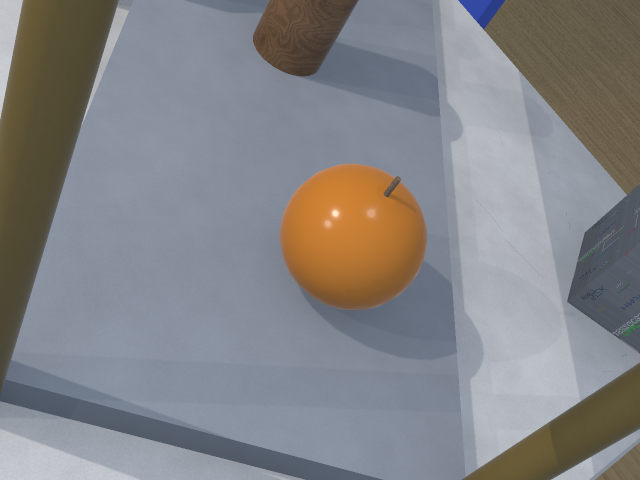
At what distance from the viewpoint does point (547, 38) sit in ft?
9.566

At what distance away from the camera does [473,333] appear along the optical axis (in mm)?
393

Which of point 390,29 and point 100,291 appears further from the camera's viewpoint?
point 390,29

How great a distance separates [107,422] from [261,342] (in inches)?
2.69

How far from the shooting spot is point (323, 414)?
0.304 meters

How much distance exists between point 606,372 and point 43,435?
29.8 centimetres

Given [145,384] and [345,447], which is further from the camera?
[345,447]

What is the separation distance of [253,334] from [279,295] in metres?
0.025

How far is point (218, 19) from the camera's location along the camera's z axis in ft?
1.413

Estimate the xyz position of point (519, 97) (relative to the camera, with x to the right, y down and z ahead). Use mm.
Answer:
(148, -106, 564)

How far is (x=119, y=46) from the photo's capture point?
1.250 feet

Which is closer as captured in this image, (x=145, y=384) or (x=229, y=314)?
(x=145, y=384)

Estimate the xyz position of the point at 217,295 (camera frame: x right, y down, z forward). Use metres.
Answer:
(-0.043, 0.023, 0.316)

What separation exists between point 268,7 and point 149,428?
24.3cm

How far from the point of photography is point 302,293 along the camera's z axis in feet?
1.104

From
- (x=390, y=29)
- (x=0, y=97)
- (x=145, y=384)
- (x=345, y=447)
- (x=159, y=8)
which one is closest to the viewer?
(x=145, y=384)

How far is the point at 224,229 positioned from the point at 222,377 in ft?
0.241

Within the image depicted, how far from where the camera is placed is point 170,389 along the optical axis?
0.281 m

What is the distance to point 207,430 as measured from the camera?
278 mm

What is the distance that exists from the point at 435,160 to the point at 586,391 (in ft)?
0.496

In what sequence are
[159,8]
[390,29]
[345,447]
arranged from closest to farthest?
[345,447]
[159,8]
[390,29]

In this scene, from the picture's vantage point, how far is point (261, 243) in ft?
1.127

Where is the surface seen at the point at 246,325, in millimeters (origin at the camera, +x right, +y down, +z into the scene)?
(-30, 35, 313)
